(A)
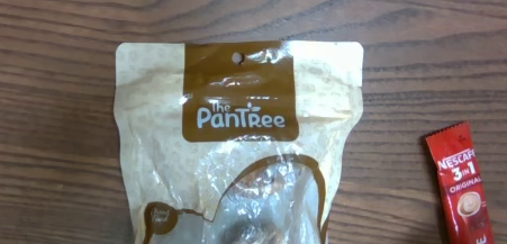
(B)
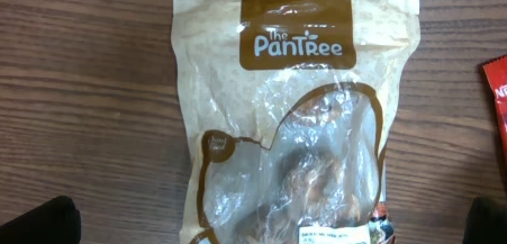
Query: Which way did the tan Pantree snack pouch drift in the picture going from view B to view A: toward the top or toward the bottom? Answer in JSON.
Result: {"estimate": "toward the bottom"}
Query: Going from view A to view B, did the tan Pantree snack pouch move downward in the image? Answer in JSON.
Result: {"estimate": "no"}
